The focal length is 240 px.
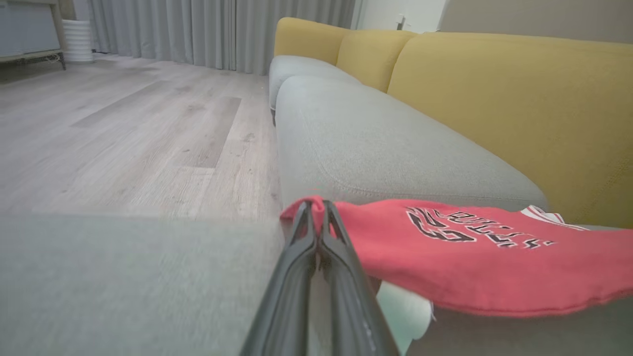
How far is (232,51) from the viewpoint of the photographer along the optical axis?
2962 mm

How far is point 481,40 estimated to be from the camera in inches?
32.82

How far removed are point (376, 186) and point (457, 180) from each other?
0.179m

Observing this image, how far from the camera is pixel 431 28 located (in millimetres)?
1515

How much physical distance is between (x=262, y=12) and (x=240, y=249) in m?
3.395

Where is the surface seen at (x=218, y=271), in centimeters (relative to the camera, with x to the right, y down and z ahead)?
(-7.1, 6.1, 17.5)

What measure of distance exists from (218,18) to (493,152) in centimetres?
321.6

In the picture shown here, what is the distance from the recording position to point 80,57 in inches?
83.55

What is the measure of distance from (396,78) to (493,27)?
1.567ft

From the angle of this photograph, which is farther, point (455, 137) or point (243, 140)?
point (243, 140)

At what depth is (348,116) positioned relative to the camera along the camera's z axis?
658 millimetres

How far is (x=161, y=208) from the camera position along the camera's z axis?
0.752 m

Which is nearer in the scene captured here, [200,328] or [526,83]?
[200,328]

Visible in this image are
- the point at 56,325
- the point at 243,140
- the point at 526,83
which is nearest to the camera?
the point at 56,325

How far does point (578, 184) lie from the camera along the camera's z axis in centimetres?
52.1

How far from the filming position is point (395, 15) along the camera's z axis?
1.960 metres

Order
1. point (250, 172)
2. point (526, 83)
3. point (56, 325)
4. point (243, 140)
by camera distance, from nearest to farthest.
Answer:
point (56, 325)
point (526, 83)
point (250, 172)
point (243, 140)

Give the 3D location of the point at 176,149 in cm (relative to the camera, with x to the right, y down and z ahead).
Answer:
(-63.4, -17.7, 108.7)

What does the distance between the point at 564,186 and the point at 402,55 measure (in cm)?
103.0

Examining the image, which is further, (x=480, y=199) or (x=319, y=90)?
(x=319, y=90)

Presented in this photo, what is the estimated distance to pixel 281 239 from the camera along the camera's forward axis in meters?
0.221

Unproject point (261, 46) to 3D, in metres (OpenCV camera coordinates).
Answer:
(-0.685, -1.775, 2.982)

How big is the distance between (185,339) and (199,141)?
122.6cm
